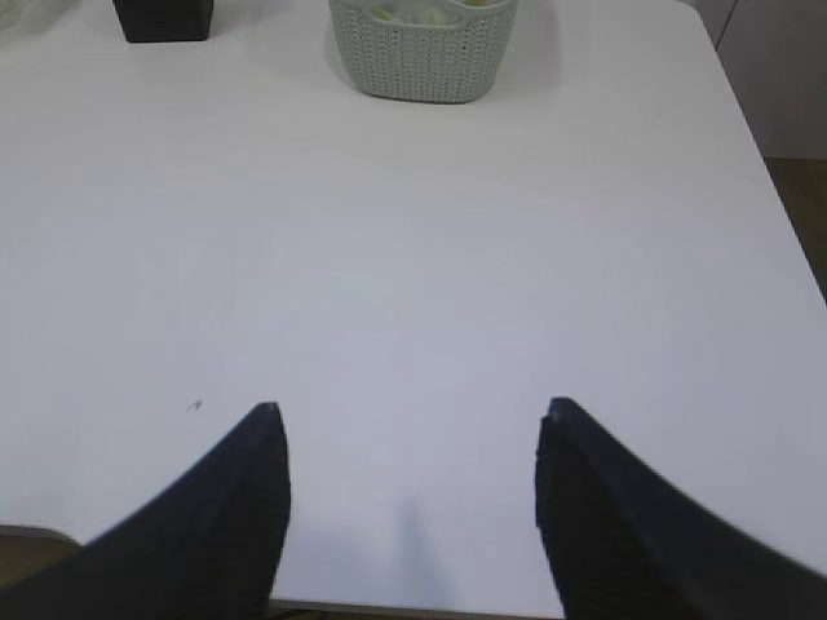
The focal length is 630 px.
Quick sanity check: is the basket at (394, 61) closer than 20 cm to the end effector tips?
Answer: no
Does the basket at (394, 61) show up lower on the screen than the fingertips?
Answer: no
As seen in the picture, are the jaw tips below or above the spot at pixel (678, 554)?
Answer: above
